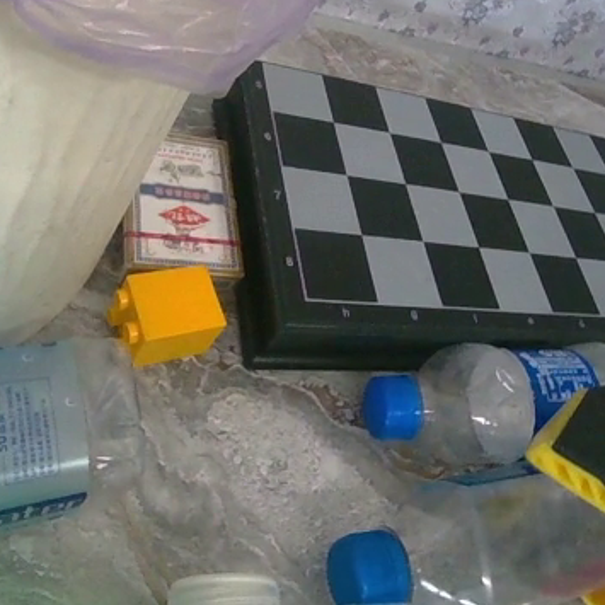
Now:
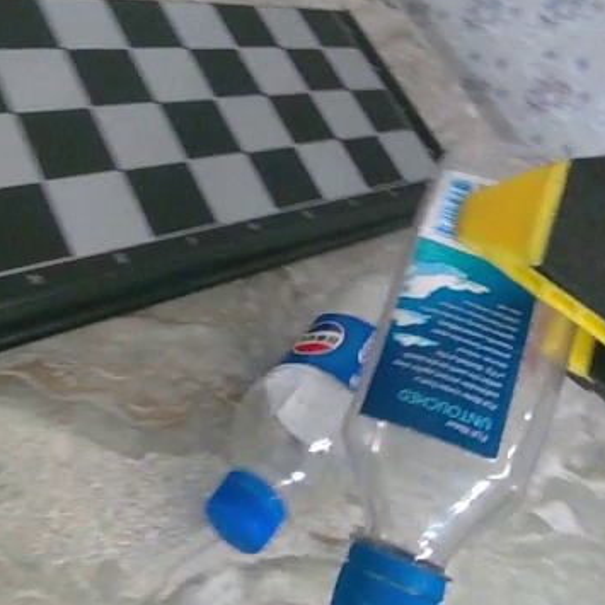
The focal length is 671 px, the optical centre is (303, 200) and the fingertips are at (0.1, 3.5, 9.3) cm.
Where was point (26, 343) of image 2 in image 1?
[317, 369]
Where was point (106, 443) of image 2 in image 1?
[368, 478]
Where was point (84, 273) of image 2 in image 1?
[381, 319]
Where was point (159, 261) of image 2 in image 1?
[443, 327]
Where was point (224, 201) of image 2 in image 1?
[506, 291]
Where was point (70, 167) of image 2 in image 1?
[383, 229]
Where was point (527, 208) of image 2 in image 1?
out of view
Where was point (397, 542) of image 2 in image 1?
out of view
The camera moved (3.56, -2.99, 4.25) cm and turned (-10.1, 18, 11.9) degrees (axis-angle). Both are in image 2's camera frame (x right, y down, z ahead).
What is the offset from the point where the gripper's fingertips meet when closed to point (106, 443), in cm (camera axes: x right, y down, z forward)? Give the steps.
In image 1: (368, 478)
Lens distortion: small
Without the rotation = (368, 478) rotated by (10.1, -18, -11.9) degrees = (200, 352)
Disparity in x = 200 − 106 = 94 px
Pixels from centre = 200 − 303 = -103 px
Depth = (focal length × move right − pixels from centre × move ahead) / disparity = (671 × 3.56 − (-103) × 4.25) / 94 = (2388.76 − (-437.75)) / 94 = 2826.51 / 94 = 30.1 cm
Right of the camera = (x − centre x) × depth / focal length = (106 − 303) × 30.1 / 671 = -8.8 cm
Down from the camera = (y − centre y) × depth / focal length = (443 − 200) × 30.1 / 671 = 10.9 cm
Offset = (right, down, depth) − fingertips = (-8.8, 10.9, 30.1) − (0.1, 3.5, 9.3) = (-8.9, 7.4, 20.8) cm
If I closed now, would that point be between the fingertips? no
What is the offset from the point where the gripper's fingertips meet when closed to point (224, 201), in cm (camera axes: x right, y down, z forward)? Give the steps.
In image 1: (506, 291)
Lens distortion: small
Without the rotation = (506, 291) rotated by (10.1, -18, -11.9) degrees = (291, 150)
Disparity in x = 291 − 224 = 67 px
Pixels from centre = 291 − 303 = -12 px
Depth = (focal length × move right − pixels from centre × move ahead) / disparity = (671 × 3.56 − (-12) × 4.25) / 67 = (2388.76 − (-51)) / 67 = 2439.76 / 67 = 36.4 cm
Right of the camera = (x − centre x) × depth / focal length = (224 − 303) × 36.4 / 671 = -4.3 cm
Down from the camera = (y − centre y) × depth / focal length = (201 − 200) × 36.4 / 671 = 0.1 cm
Offset = (right, down, depth) − fingertips = (-4.3, 0.1, 36.4) − (0.1, 3.5, 9.3) = (-4.4, -3.4, 27.1) cm
If I closed now, would that point be between the fingertips? no
